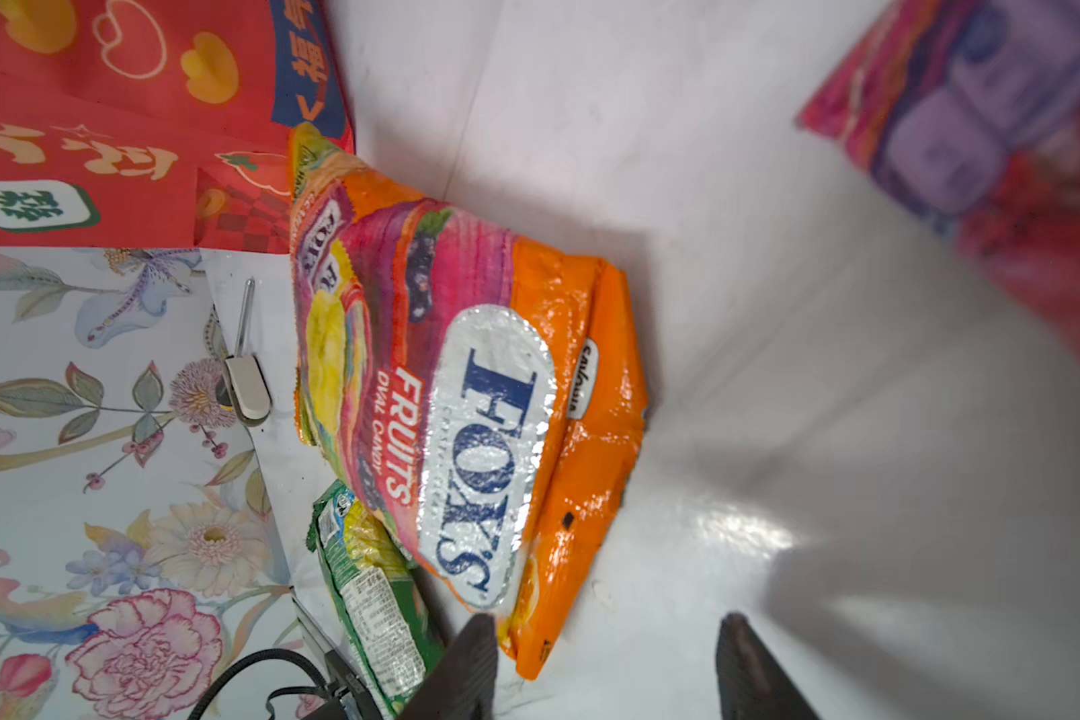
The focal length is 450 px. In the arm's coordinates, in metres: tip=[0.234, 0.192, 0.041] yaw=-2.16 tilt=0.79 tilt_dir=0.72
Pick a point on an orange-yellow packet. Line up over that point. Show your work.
Orange-yellow packet: at (468, 362)
Going straight down, the gripper lands at: (678, 570)
Offset right in the picture ≈ -0.049 m
Offset up in the picture ≈ 0.047 m
Picture right, in the arm's axes = (cos(yaw), sin(yaw)) = (cos(-2.16), sin(-2.16)) = (-0.556, -0.831)
Picture up, in the arm's axes = (-sin(yaw), cos(yaw)) = (0.831, -0.556)
Move = offset right × picture right + offset up × picture up = -0.049 × (-0.556, -0.831) + 0.047 × (0.831, -0.556) = (0.066, 0.015) m
Target = tip + move = (0.234, 0.192) + (0.066, 0.015) = (0.300, 0.207) m
Length of the move = √(0.066² + 0.015²) = 0.068 m
Lined up to begin with (within 0.02 m)? 0.068 ≥ 0.02, so no
